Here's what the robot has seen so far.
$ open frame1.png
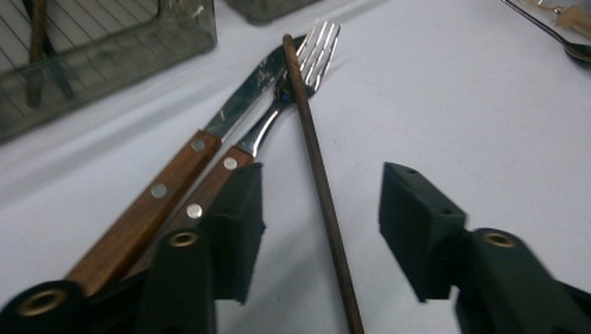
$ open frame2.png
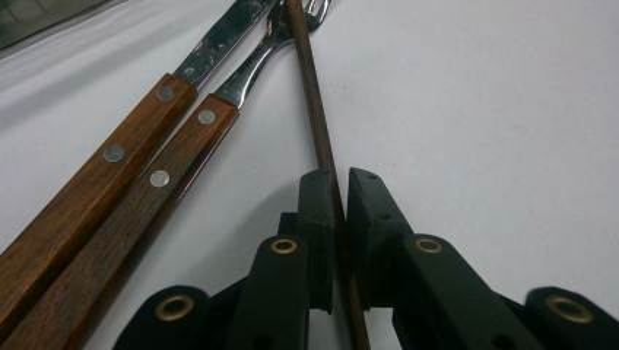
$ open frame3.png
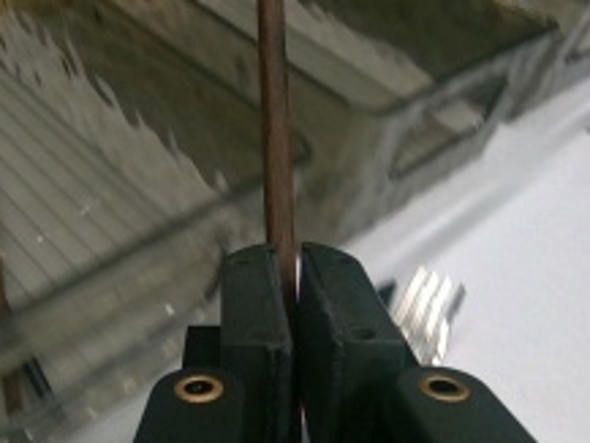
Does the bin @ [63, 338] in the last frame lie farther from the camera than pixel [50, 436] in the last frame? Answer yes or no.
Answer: no
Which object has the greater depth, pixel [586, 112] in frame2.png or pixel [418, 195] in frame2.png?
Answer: pixel [586, 112] in frame2.png
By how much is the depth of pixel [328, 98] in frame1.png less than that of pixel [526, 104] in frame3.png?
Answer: 19.5 cm
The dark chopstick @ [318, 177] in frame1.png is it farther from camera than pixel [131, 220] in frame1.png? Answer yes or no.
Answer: yes
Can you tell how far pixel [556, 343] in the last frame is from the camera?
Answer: around 25.7 cm
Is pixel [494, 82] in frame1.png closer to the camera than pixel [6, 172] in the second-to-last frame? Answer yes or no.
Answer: no
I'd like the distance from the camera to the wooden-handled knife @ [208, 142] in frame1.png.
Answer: around 14.4 cm
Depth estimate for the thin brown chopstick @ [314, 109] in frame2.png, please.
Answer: around 12.7 cm
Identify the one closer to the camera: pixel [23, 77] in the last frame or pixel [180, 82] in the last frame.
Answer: pixel [180, 82] in the last frame
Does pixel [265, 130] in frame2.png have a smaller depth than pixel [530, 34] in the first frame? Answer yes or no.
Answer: yes
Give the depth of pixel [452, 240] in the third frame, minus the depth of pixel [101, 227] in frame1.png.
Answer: 16.2 cm
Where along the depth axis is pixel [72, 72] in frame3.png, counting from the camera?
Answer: around 25.8 cm
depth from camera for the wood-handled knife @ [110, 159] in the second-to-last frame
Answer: around 10.3 cm
